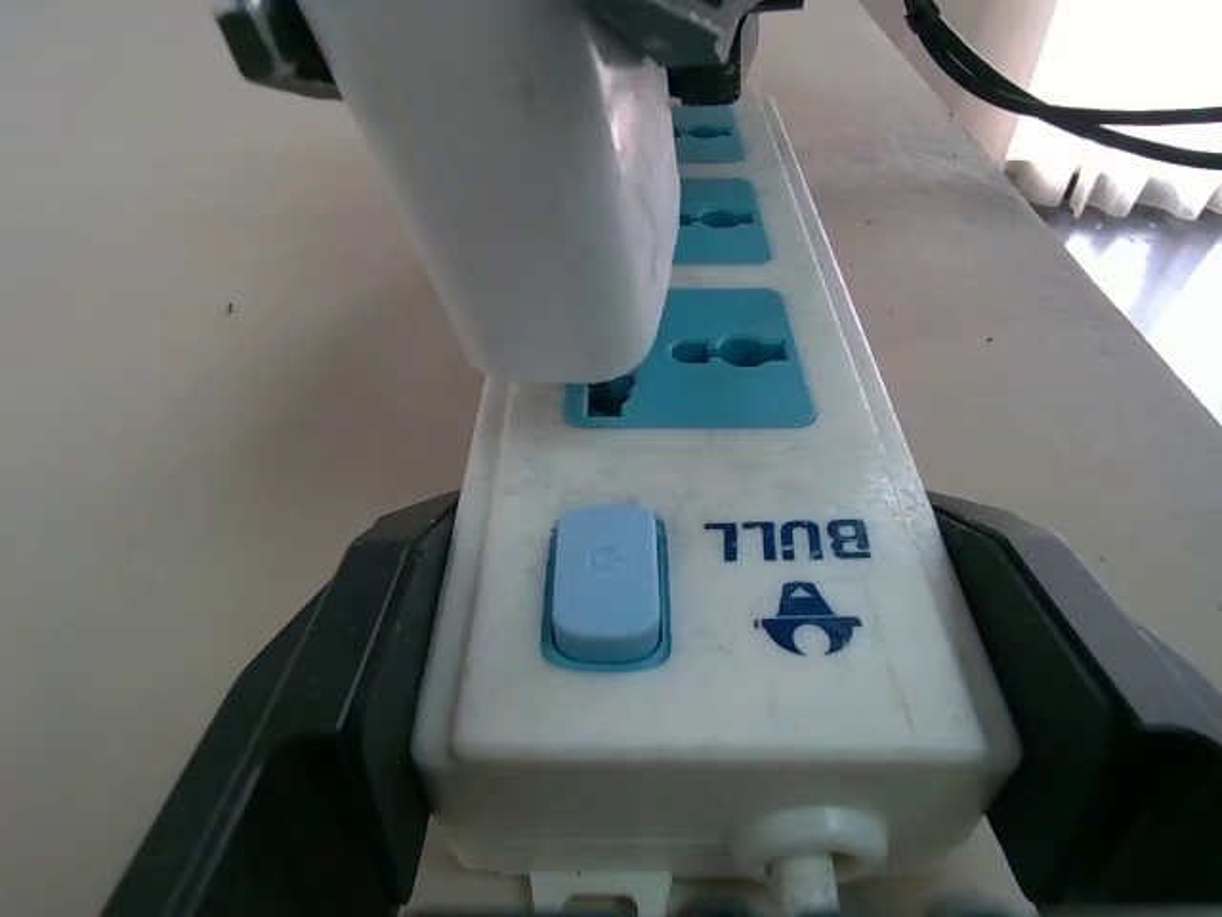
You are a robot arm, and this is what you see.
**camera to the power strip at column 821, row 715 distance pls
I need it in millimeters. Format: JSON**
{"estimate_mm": 70}

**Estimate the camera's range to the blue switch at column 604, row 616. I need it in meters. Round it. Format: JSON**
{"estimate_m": 0.07}

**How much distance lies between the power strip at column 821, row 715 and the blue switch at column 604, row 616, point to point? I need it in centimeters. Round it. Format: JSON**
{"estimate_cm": 2}

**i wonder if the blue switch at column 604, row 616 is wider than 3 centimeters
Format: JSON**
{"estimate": false}

